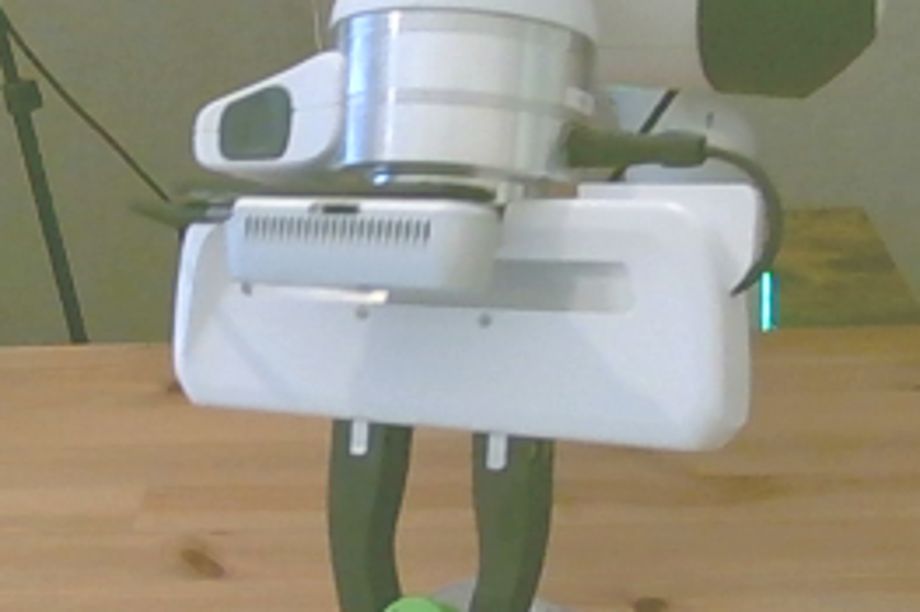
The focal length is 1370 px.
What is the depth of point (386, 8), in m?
0.409
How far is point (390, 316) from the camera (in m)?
0.442
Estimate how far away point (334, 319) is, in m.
0.451
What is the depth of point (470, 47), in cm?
40.4
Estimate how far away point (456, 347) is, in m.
0.432
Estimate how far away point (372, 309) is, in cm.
44.4
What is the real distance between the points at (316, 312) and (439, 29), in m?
0.103
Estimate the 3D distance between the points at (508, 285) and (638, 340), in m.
0.047
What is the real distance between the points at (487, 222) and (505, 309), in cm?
2.8
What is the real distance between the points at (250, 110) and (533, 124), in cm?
9.7
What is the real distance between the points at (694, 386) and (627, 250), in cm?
4.5
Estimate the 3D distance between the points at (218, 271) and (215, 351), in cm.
2.8
